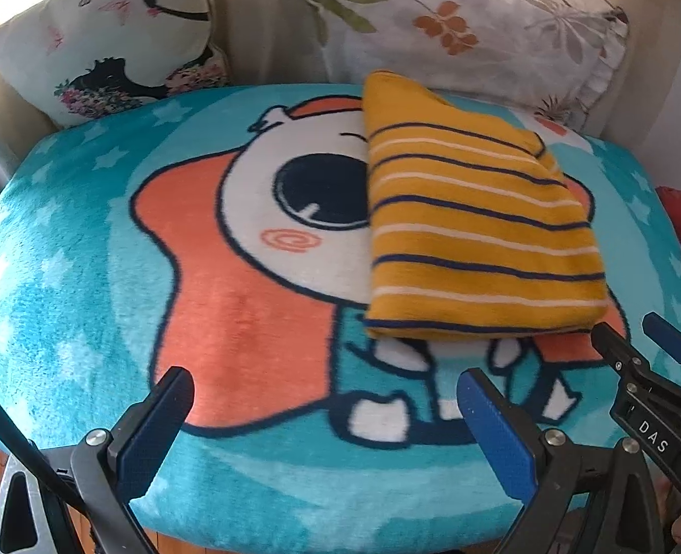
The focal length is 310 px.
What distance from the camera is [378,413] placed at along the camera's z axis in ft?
0.614

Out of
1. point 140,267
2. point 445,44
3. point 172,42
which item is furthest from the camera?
point 445,44

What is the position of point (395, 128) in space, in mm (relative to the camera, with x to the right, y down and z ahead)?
(47, -123, 237)

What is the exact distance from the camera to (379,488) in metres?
0.162

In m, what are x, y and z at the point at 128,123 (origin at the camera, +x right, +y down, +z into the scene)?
(-0.295, -0.218, 0.325)

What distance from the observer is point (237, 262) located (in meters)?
0.234

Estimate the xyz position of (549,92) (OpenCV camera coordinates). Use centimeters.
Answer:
(31.4, -27.2, 32.6)

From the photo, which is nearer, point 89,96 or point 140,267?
point 140,267

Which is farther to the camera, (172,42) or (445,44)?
(445,44)

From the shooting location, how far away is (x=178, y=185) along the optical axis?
0.274 metres

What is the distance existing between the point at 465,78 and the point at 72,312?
1.738 feet

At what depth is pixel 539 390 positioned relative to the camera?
19.4cm

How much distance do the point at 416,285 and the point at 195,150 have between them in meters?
0.275

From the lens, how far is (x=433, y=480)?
16.5 centimetres

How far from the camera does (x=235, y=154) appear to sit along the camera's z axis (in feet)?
0.962

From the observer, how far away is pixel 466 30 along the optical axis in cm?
26.8

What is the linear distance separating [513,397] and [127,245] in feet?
1.141

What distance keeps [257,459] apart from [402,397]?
10.2 cm

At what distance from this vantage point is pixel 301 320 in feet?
0.706

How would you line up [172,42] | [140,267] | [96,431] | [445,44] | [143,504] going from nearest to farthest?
[96,431], [143,504], [140,267], [172,42], [445,44]

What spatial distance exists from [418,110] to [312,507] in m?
0.317

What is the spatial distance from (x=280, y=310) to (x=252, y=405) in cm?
7.0

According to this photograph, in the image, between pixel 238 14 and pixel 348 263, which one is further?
pixel 238 14
